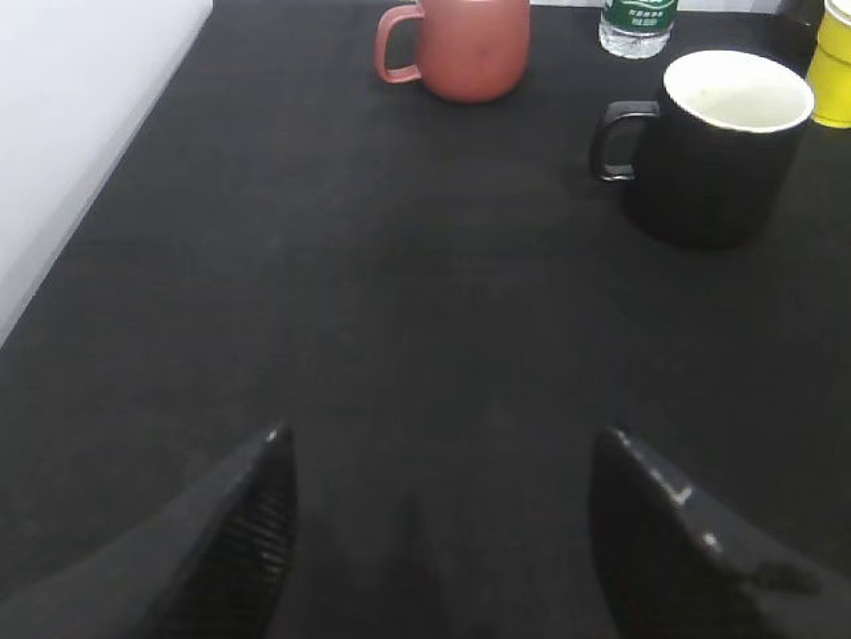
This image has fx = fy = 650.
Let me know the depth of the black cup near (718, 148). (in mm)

About 353 millimeters

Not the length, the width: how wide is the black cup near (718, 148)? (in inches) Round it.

About 4 inches

